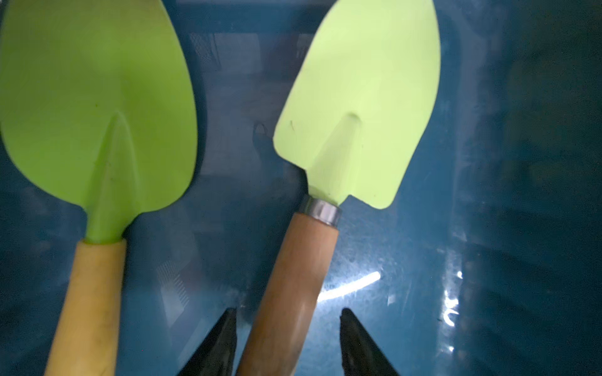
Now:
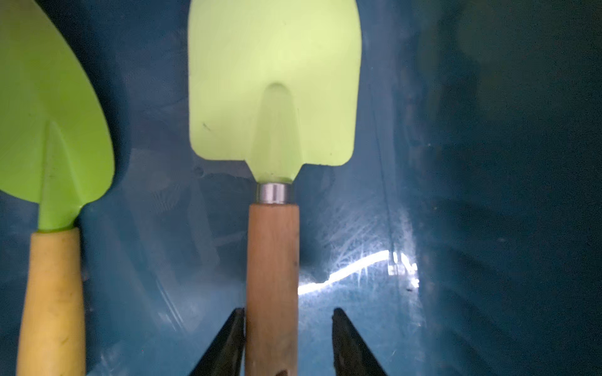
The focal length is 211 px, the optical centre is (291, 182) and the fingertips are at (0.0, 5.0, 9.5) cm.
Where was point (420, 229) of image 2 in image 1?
[463, 271]
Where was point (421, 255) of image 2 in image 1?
[462, 293]
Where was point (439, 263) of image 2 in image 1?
[478, 302]
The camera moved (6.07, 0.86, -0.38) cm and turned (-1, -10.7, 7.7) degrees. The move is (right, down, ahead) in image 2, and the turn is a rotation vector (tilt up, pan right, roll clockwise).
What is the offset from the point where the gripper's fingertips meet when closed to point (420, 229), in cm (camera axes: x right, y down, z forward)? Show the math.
Same point in image 1: (463, 271)
Lens distortion: small
Corrected for the turn = (463, 271) rotated by (1, 10.7, -7.7) degrees = (553, 253)
Parallax in x = 553 - 420 = 133 px
Pixels from centre = 553 - 291 = 262 px
Depth = (focal length * move right - pixels from centre * move ahead) / parallax = (211 * 6.07 - 262 * (-0.38)) / 133 = (1280.77 - (-99.56)) / 133 = 1380.33 / 133 = 10.4 cm
Right of the camera = (x - centre x) * depth / focal length = (420 - 291) * 10.4 / 211 = 6.4 cm
Down from the camera = (y - centre y) * depth / focal length = (229 - 182) * 10.4 / 211 = 2.3 cm
Offset = (right, down, depth) - fingertips = (6.4, 2.3, 10.4) - (0.0, 5.0, 9.5) = (6.4, -2.7, 0.9) cm
Between the fingers? no
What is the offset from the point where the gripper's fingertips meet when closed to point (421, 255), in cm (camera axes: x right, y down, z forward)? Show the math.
Same point in image 1: (462, 293)
Lens distortion: small
Corrected for the turn = (462, 293) rotated by (1, 10.7, -7.7) degrees = (555, 279)
Parallax in x = 555 - 421 = 134 px
Pixels from centre = 555 - 291 = 264 px
Depth = (focal length * move right - pixels from centre * move ahead) / parallax = (211 * 6.07 - 264 * (-0.38)) / 134 = (1280.77 - (-100.32)) / 134 = 1381.09 / 134 = 10.3 cm
Right of the camera ≈ 6.4 cm
Down from the camera ≈ 3.4 cm
Offset = (right, down, depth) - fingertips = (6.4, 3.4, 10.3) - (0.0, 5.0, 9.5) = (6.4, -1.6, 0.8) cm
Between the fingers? no
